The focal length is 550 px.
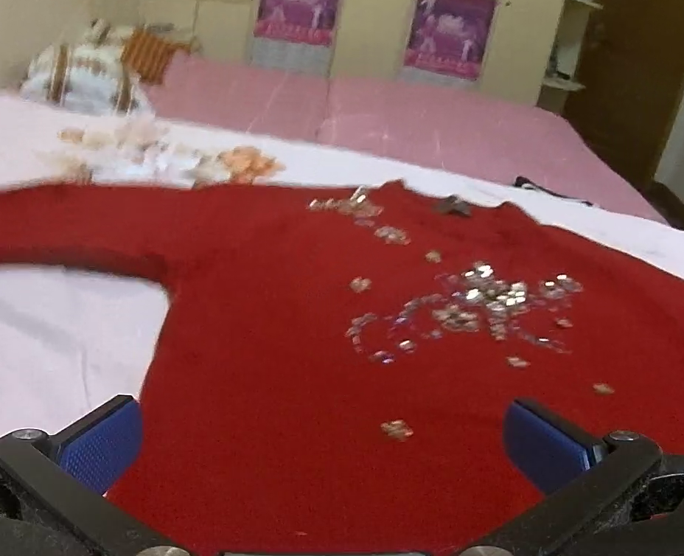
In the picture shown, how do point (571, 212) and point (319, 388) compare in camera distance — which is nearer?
point (319, 388)

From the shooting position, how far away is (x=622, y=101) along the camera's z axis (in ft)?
10.138

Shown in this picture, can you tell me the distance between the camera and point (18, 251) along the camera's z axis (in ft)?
1.153

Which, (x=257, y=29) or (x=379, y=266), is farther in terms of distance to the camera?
(x=257, y=29)

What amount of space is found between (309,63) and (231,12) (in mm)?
477

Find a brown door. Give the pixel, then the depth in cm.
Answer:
(649, 18), 277.4 cm

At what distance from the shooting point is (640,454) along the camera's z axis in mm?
86

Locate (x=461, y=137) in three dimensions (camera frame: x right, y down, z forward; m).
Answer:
(0.349, -0.409, 1.551)

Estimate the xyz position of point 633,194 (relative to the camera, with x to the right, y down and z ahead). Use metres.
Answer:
(0.876, -0.249, 1.478)

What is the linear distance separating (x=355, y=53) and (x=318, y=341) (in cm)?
255.5

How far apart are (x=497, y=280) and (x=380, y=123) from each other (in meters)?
1.141

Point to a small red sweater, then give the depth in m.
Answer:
[295,320], 0.352 m

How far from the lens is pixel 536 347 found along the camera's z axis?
37.5 centimetres

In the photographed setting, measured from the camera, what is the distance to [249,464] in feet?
0.818

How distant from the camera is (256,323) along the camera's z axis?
1.123ft

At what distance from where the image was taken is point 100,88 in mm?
1301

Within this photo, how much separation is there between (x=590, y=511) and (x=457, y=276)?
37.2 centimetres

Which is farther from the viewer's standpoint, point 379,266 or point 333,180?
point 333,180

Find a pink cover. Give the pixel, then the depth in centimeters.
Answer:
[383,112], 160.1 centimeters

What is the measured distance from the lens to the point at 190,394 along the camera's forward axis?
280 mm
